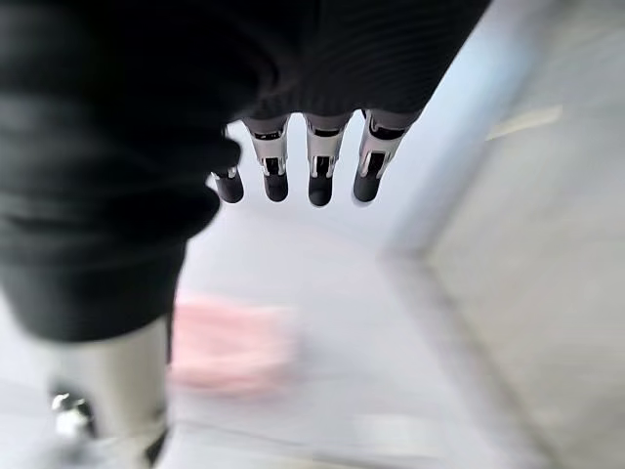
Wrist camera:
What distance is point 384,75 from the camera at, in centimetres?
7.5 cm.

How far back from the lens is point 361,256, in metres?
0.991 m.

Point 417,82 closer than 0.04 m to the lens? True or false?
False.

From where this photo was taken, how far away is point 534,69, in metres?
0.869 m.

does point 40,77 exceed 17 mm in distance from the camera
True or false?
True.

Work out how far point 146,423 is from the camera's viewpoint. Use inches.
3.6 in.

